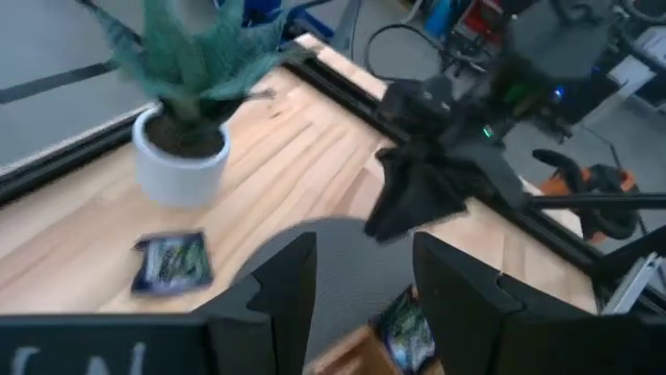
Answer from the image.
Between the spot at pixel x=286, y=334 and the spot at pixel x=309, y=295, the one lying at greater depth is the spot at pixel x=309, y=295.
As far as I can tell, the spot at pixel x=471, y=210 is 610 millimetres from the camera.
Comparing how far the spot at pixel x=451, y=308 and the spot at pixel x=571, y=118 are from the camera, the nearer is the spot at pixel x=451, y=308.
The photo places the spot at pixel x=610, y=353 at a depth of 39 millimetres.
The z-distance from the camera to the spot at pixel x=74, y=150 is 351 millimetres.
